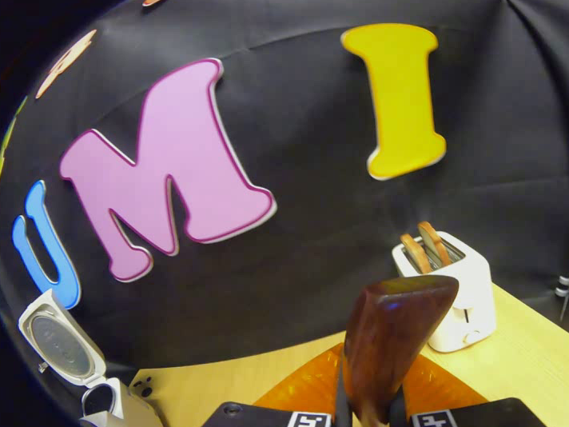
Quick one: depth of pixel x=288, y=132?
It's about 35.8 cm away.
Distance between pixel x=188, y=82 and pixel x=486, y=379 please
About 66.0 cm apart.
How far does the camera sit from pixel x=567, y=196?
About 28.3 cm from the camera.
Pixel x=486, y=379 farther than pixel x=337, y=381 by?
Pixel x=486, y=379 is 11.6 cm farther back.
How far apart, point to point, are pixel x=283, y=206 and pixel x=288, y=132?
Roughly 12.7 cm in a straight line.
